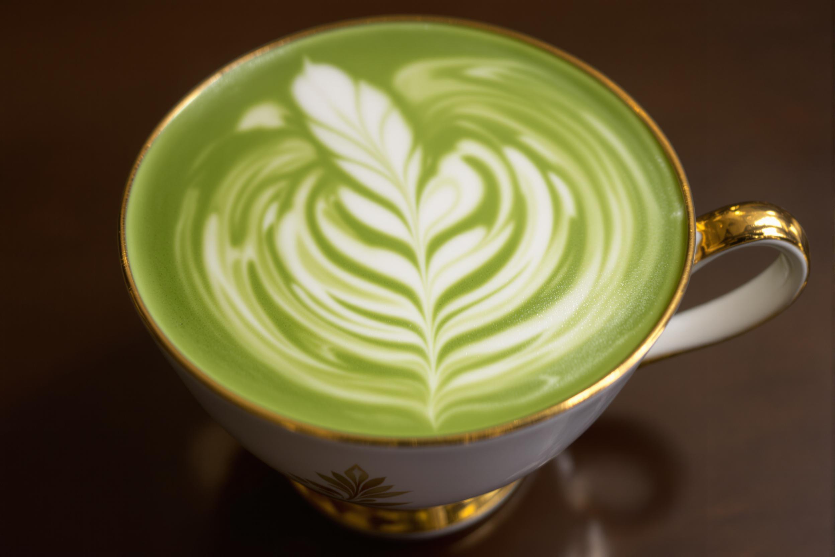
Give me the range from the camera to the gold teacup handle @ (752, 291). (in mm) Depth: 229 millimeters.
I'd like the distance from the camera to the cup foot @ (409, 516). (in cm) It's about 22.7 centimeters away.
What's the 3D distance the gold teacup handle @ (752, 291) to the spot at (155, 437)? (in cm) Just about 12.3 centimeters.
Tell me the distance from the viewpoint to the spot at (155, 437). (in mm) Looks like 241 millimeters.
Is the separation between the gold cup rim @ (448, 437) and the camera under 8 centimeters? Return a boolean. false
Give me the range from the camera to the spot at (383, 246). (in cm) The camera is 21.4 centimeters from the spot at (383, 246).
